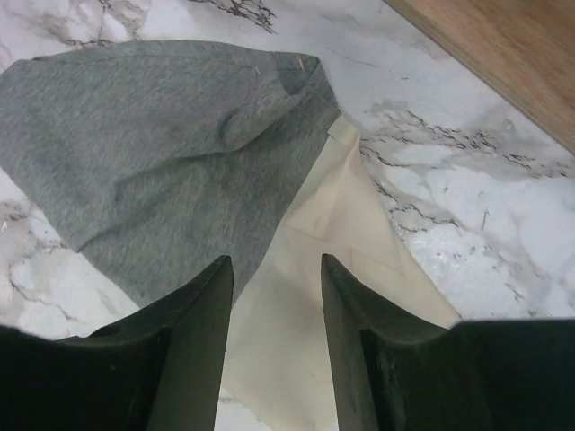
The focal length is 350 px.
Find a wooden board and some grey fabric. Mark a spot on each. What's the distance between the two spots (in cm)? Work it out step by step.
Wooden board: pixel (516, 42), depth ~ 17.4 cm
Grey fabric: pixel (164, 154), depth ~ 17.7 cm
Difference across the image ~ 18.4 cm
Depth difference = 17.7 - 17.4 = 0.3 cm
Straight-line distance = sqrt(difference across the image**2 + depth difference**2) = sqrt(18.4**2 + 0.3**2) = 18.4 cm
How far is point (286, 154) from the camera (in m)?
0.204
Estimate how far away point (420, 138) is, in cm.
19.4
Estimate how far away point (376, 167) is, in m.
0.198
